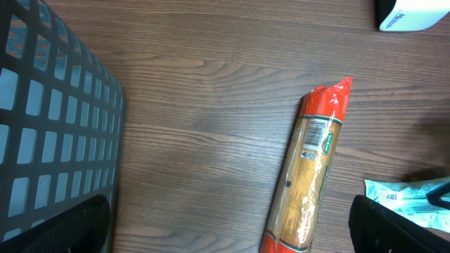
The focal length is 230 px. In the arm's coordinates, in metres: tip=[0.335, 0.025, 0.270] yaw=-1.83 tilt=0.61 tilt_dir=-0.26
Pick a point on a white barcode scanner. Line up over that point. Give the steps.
White barcode scanner: pixel (405, 15)
Going straight down, the gripper lands at: (225, 174)
Offset right in the picture ≈ 0.280 m
Offset up in the picture ≈ 0.248 m
Picture right, in the arm's axes = (cos(yaw), sin(yaw)) = (cos(-1.83), sin(-1.83)) = (-0.256, -0.967)
Picture up, in the arm's axes = (-sin(yaw), cos(yaw)) = (0.967, -0.256)
Move = offset right · picture right + offset up · picture up = 0.280 · (-0.256, -0.967) + 0.248 · (0.967, -0.256) = (0.168, -0.334) m
New position = tip + move = (0.335, 0.025) + (0.168, -0.334) = (0.503, -0.309) m
Distance to move = √(0.168² + (-0.334)²) = 0.374 m
Already lined up (within 0.02 m)? 0.374 ≥ 0.02, so no
